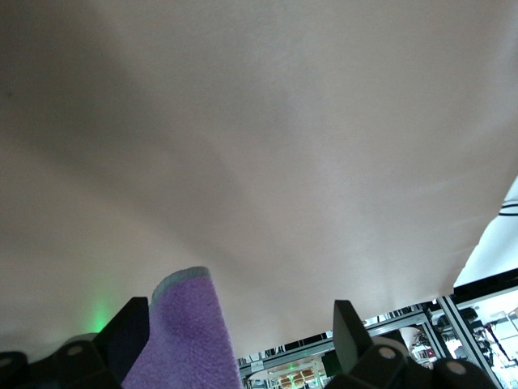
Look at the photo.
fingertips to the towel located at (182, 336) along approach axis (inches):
1.3
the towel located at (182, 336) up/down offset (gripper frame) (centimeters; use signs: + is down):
3.0
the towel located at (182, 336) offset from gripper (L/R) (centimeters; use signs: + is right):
-4.0
